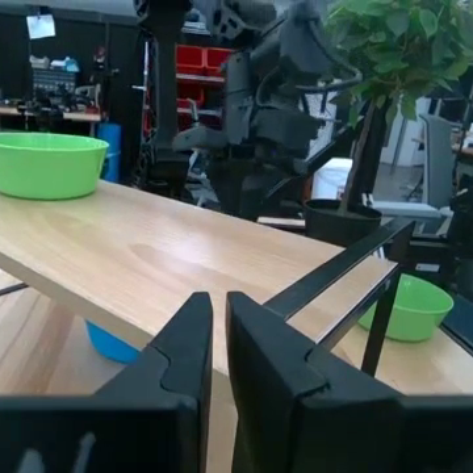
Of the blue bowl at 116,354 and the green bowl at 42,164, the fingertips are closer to the green bowl.
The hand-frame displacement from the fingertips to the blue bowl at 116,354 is 7.9 cm left, 20.1 cm down and 27.2 cm forward.
